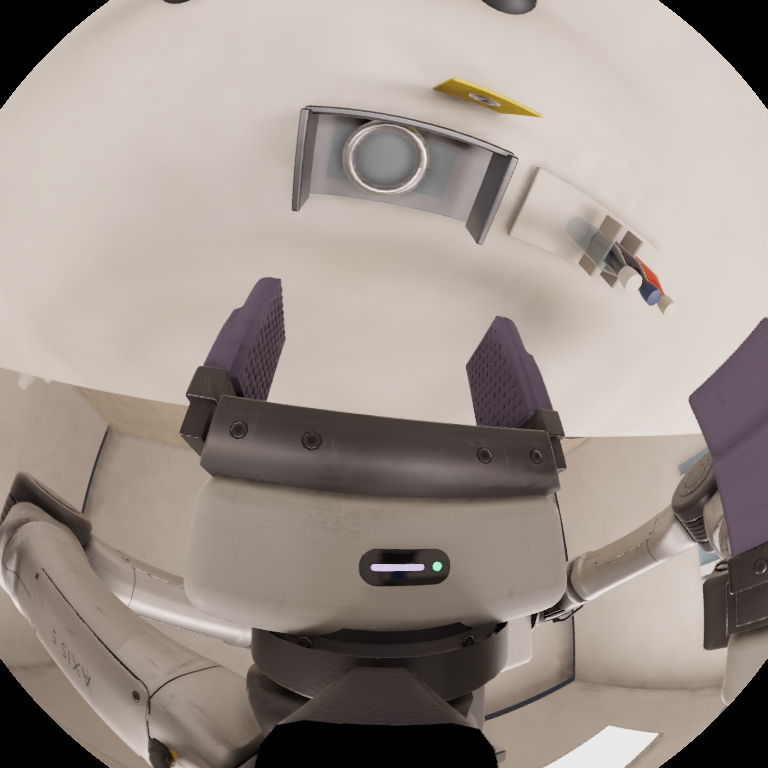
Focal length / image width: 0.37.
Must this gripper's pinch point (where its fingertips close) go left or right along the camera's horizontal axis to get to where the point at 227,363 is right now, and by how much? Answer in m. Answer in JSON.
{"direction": "left", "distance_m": 0.048}

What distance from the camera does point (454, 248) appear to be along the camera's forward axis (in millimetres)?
246

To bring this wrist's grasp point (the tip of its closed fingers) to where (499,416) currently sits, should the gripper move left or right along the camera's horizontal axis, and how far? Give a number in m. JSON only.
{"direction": "right", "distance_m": 0.046}

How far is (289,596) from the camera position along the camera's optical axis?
41 millimetres

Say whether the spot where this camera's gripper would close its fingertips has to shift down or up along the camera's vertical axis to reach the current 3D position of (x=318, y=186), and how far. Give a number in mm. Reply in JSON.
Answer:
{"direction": "up", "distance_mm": 132}

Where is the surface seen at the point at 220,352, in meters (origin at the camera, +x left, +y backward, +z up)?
(0.051, -0.079, 0.010)

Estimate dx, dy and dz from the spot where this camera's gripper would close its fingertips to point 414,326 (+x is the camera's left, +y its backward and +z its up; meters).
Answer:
(-0.035, -0.201, 0.041)

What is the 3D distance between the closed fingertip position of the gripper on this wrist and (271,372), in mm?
55

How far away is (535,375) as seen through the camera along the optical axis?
0.330ft

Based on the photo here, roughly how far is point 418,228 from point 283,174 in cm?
12.9

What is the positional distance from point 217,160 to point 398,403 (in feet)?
1.35

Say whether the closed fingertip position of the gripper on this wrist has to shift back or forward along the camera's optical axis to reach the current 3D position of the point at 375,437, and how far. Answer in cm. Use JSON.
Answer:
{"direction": "back", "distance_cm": 6.2}

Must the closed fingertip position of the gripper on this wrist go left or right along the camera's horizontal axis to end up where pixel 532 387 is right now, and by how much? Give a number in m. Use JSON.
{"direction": "right", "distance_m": 0.054}

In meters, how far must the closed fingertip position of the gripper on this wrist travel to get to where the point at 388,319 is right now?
0.20

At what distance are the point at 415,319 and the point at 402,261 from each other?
0.256ft

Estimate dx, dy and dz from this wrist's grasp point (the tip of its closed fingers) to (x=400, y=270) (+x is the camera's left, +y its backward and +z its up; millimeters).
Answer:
(-15, -139, 86)

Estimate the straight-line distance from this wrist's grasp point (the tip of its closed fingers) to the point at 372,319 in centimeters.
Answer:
19.7

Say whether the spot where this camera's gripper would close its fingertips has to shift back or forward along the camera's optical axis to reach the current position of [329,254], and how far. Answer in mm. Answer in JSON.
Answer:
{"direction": "forward", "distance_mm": 122}

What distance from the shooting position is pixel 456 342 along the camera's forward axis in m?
0.35

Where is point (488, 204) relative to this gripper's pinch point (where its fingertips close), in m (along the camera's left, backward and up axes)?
(-0.071, -0.030, 0.096)
